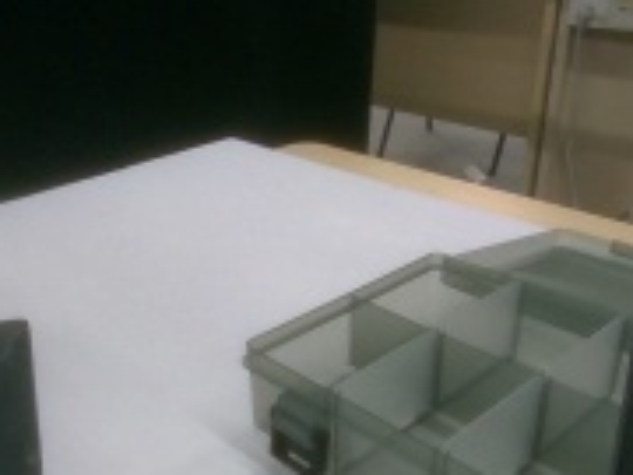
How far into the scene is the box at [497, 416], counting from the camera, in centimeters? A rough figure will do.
It's roughly 26 cm from the lens.
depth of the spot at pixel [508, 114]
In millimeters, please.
Its depth is about 1898 mm.
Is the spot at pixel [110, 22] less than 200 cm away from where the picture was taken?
yes
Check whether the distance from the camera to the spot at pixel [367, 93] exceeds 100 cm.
yes
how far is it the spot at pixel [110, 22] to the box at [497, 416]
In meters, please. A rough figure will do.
Close to 0.85 m.
